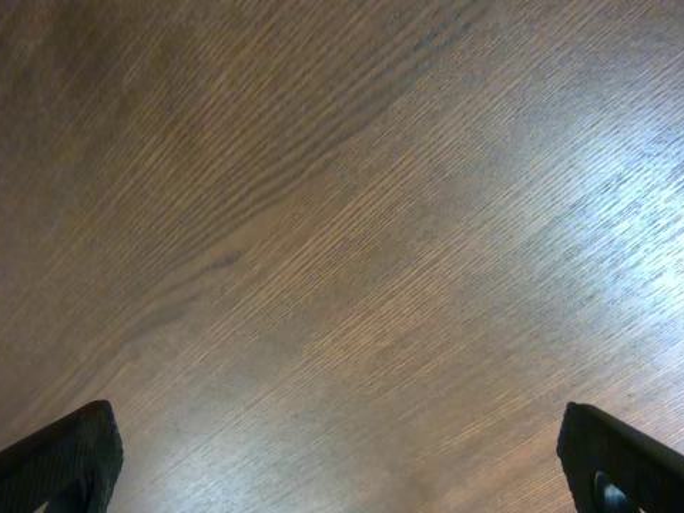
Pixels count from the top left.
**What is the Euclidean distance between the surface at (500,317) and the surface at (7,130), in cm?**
27.8 cm.

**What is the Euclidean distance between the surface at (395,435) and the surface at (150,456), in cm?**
16.9 cm.

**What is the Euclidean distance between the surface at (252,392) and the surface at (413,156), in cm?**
17.5 cm.

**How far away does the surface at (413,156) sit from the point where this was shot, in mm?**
227 mm.

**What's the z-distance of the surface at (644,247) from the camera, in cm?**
24.2 cm.

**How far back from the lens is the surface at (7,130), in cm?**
23.0 cm.

